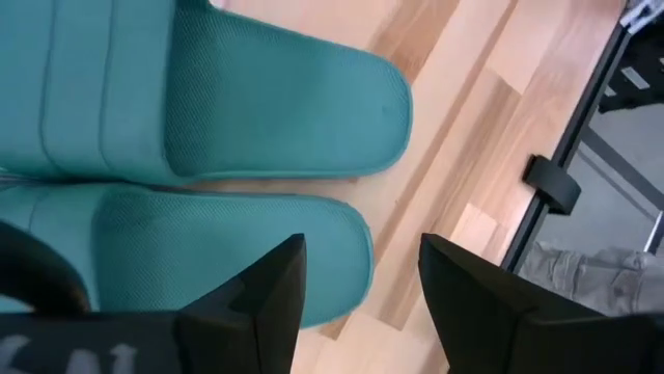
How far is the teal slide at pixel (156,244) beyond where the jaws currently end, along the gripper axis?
5.8 centimetres.
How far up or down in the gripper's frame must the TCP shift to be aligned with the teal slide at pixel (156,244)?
3.1 centimetres down.
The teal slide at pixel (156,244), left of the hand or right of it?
Left.
